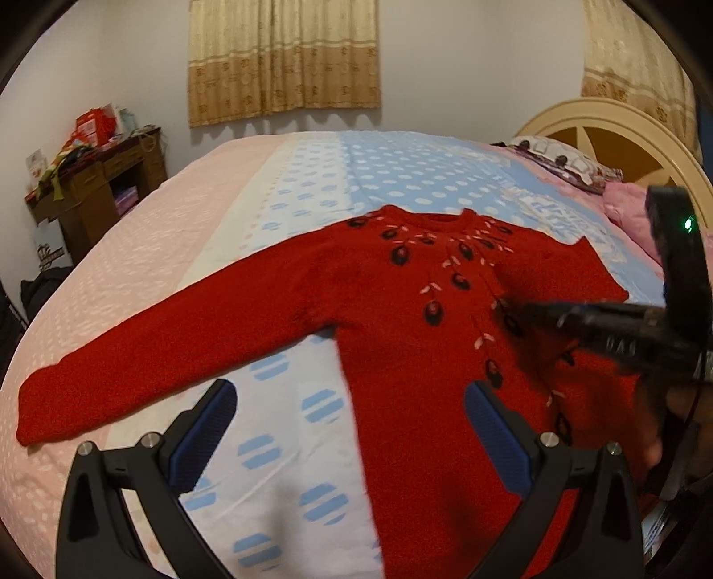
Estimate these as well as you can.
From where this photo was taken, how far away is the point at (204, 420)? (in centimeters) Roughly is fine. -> 8 cm
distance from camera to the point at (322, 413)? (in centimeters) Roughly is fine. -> 18 cm
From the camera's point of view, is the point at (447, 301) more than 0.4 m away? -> No
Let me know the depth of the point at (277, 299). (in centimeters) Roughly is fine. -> 25 cm
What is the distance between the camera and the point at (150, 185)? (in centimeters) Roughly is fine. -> 154 cm
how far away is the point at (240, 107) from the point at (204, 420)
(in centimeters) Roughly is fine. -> 222 cm
